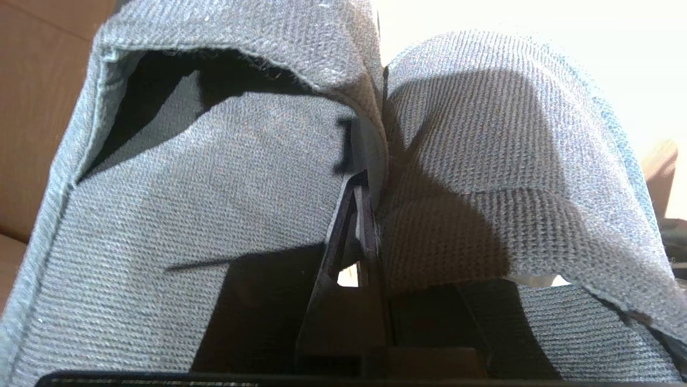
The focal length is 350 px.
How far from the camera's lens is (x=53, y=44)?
1.345 feet

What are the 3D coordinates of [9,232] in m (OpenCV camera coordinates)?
(-0.487, 0.051, 0.500)

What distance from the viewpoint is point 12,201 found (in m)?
0.482

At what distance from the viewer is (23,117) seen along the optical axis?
441mm

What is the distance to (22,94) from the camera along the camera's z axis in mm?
431

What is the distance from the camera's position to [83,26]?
0.403 metres

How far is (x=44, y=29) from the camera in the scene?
404 millimetres

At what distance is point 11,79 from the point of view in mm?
425

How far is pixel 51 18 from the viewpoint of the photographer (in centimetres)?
40.1

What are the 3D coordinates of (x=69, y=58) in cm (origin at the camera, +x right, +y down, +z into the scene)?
(-33.3, -16.7, 41.6)

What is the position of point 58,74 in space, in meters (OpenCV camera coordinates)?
(-0.351, -0.151, 0.422)

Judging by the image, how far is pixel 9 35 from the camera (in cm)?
40.7
